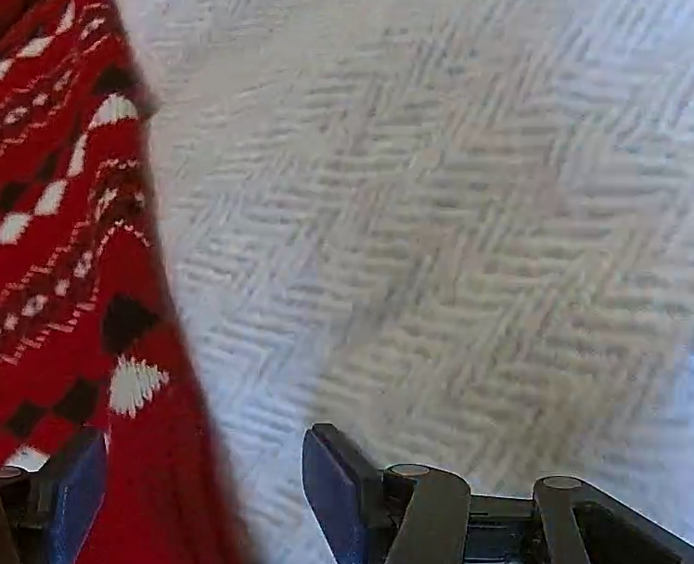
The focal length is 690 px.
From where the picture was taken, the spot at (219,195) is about 21.6 centimetres away.
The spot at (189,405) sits 19.1 centimetres from the camera.
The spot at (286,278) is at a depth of 19.2 centimetres.
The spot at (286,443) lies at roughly 17.7 centimetres from the camera.
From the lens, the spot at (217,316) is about 19.9 centimetres away.
